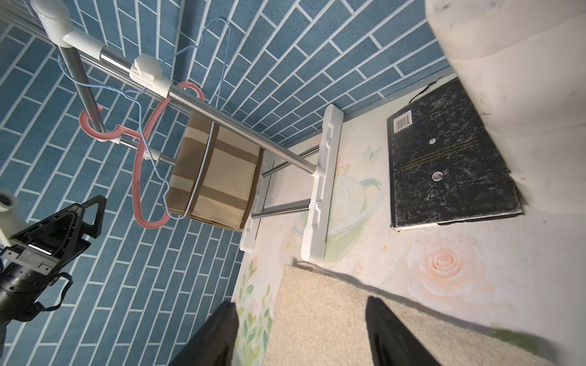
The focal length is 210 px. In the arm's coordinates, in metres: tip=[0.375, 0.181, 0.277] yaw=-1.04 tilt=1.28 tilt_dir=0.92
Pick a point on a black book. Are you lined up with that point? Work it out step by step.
Black book: pixel (452, 183)
Where the gripper would land if lowered straight down: (479, 333)
Error right in the picture ≈ 0.043 m (as if seen from straight overhead; perspective puts the point's pixel left of the landing spot)
Error up in the picture ≈ 0.162 m
Picture right, in the arm's axes = (cos(yaw), sin(yaw)) = (cos(-1.04), sin(-1.04)) = (0.506, -0.862)
Picture up, in the arm's axes = (-sin(yaw), cos(yaw)) = (0.862, 0.506)
Move = error right · picture right + error up · picture up = 0.043 · (0.506, -0.862) + 0.162 · (0.862, 0.506) = (0.161, 0.045) m
Goal = tip + move = (0.375, 0.181) + (0.161, 0.045) = (0.536, 0.226) m
Distance to move = √(0.161² + 0.045²) = 0.167 m
Lined up (within 0.02 m)? 0.167 ≥ 0.02, so no
